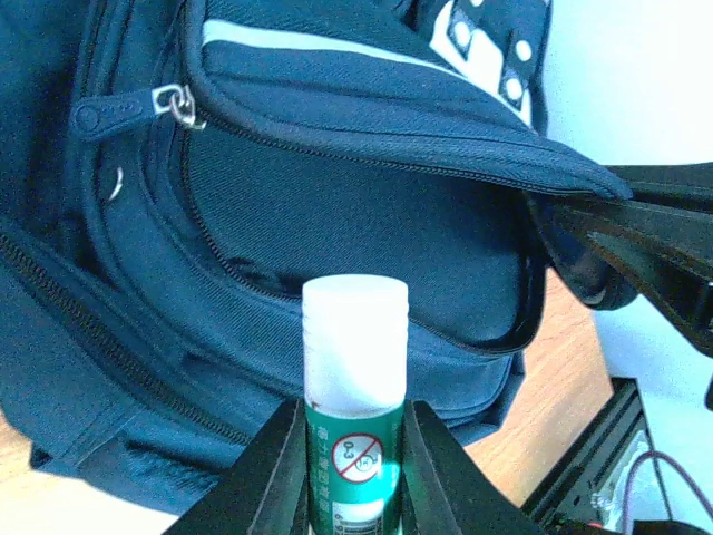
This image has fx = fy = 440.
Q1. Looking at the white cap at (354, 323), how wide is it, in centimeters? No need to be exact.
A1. Around 2 cm

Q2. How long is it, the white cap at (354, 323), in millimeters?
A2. Around 27 mm

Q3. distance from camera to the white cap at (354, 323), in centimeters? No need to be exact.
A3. Around 8 cm

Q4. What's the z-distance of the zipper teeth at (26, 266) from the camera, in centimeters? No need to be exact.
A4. Around 13 cm

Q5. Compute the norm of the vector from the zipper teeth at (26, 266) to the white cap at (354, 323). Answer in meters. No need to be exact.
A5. Around 0.12 m

